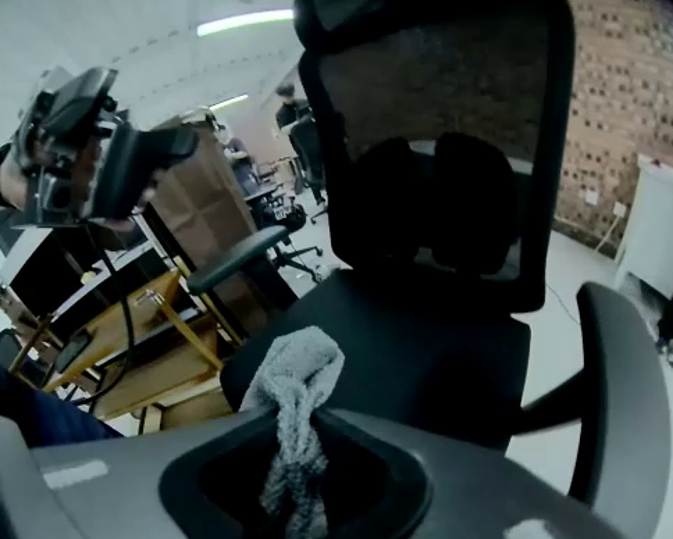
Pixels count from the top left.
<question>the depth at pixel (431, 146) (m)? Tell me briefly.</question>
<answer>Pixel (431, 146) is at a depth of 0.343 m.</answer>
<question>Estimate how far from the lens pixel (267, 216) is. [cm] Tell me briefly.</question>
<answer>Seen from the camera, pixel (267, 216) lies at a depth of 127.3 cm.</answer>
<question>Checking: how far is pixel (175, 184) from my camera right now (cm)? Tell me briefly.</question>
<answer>From where the picture was taken, pixel (175, 184) is about 52.2 cm away.</answer>
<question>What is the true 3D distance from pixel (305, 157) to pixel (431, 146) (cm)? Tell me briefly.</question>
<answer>Measured in 3D, the distance from pixel (305, 157) to pixel (431, 146) is 190.4 cm.</answer>
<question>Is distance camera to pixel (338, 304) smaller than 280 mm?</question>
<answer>No</answer>
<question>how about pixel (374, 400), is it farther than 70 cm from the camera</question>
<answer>No</answer>
